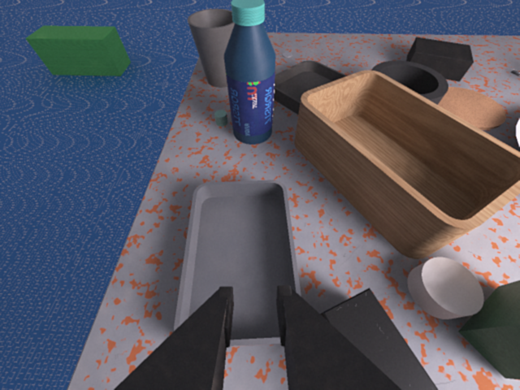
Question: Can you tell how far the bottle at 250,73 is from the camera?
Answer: 23.2 centimeters

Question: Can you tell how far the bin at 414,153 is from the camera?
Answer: 29.2 centimeters

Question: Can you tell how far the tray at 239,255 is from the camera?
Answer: 22.1 centimeters

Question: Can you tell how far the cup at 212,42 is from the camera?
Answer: 32.5 centimeters

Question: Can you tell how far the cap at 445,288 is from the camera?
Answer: 18.4 centimeters

